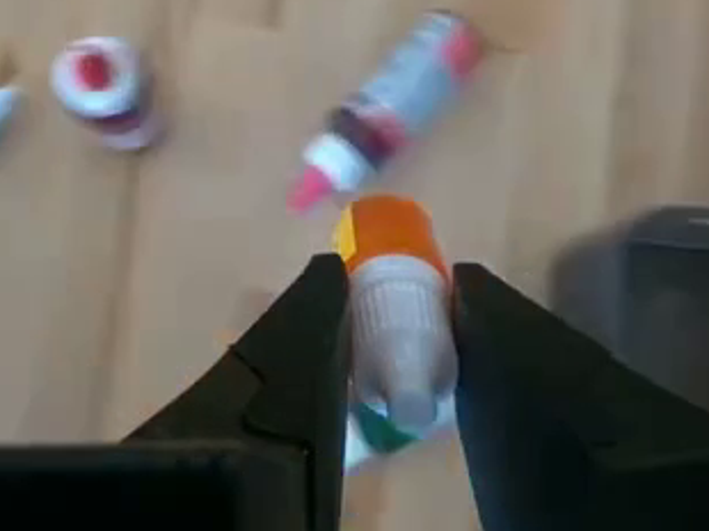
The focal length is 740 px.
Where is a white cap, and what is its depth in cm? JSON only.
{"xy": [405, 362], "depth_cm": 9.3}
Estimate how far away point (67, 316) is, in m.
0.349
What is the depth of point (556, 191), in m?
0.383
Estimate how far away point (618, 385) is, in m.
0.068
